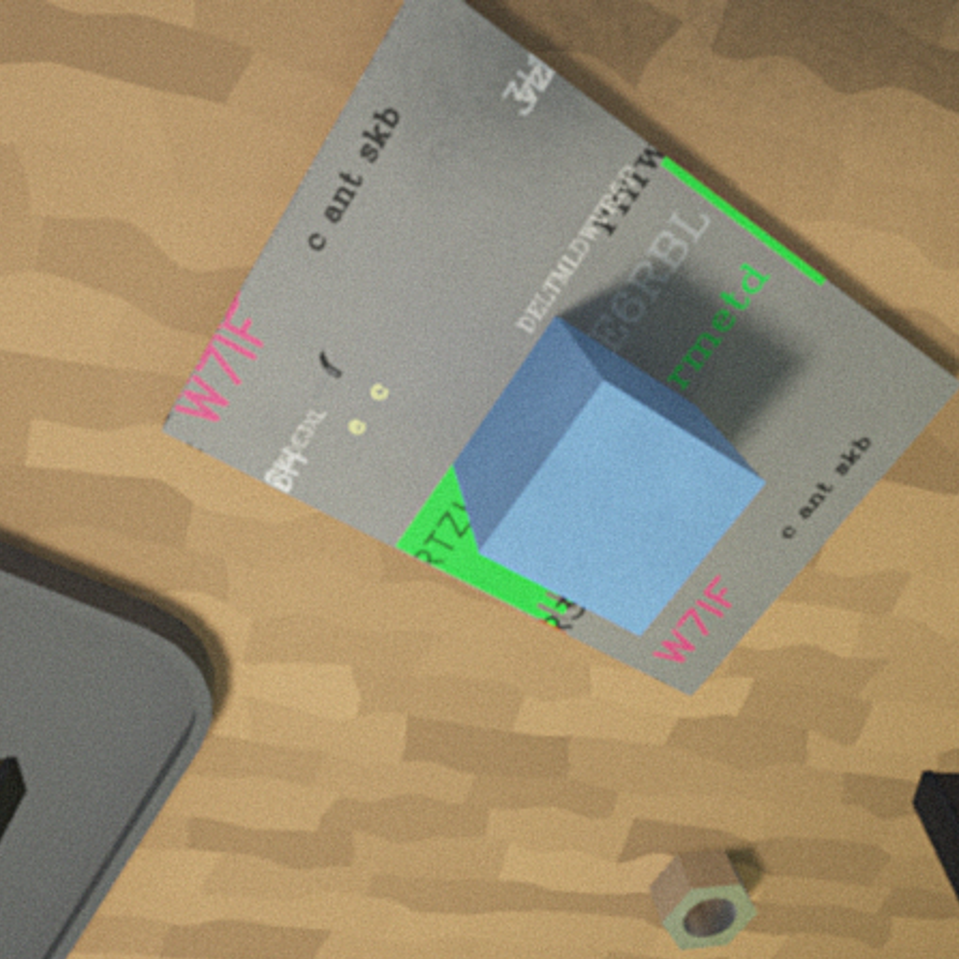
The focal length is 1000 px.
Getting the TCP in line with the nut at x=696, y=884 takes 7.7 cm to the right and 21.5 cm down.
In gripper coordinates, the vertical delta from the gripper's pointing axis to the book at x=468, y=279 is 0.7 cm up.
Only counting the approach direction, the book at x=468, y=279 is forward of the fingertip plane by 16.4 cm.
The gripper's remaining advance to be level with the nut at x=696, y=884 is 15.8 cm.
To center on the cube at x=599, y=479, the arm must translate right.
